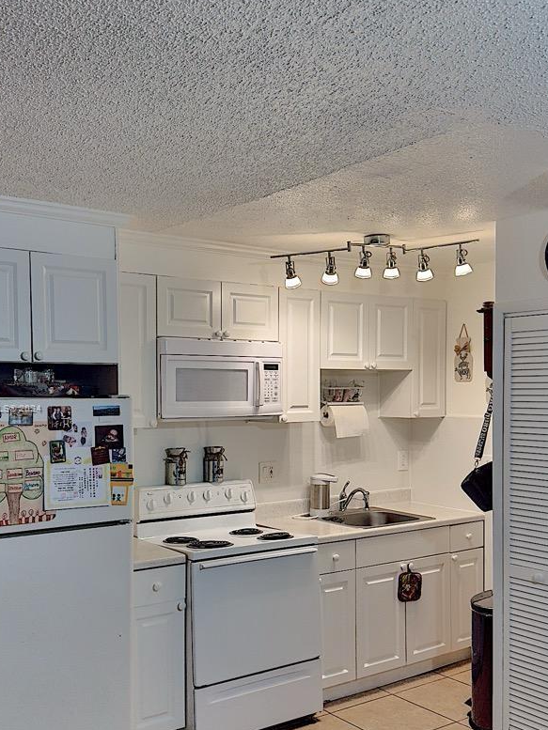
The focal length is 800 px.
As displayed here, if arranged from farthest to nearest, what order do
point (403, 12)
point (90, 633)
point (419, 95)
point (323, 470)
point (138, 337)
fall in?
1. point (323, 470)
2. point (138, 337)
3. point (90, 633)
4. point (419, 95)
5. point (403, 12)

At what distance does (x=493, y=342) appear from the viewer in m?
3.55

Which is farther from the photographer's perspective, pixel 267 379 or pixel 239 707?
pixel 267 379

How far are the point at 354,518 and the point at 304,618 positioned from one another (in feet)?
3.63

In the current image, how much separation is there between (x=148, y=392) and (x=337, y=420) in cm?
136

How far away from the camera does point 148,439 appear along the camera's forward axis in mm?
4144

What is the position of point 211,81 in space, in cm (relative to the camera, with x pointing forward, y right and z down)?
(199, -16, -69)

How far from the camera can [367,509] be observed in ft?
16.1

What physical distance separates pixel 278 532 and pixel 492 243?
190 centimetres

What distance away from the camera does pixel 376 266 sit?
487cm

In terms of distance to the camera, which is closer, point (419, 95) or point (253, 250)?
point (419, 95)

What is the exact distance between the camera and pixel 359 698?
13.6 ft

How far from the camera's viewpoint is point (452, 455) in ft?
16.7

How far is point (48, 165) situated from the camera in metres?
2.70

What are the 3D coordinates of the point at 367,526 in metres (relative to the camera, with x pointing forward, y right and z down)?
(4.65, 0.55, 0.95)

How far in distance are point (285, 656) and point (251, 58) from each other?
9.24 ft

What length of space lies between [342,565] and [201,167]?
2.26 meters

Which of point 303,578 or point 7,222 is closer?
point 7,222

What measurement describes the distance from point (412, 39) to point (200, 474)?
9.68 feet

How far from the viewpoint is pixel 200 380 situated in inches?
157

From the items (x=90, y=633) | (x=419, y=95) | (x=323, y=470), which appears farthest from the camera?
(x=323, y=470)

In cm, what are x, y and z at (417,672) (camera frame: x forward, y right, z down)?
(447, 82, 175)

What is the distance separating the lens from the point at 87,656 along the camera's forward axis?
10.2 ft
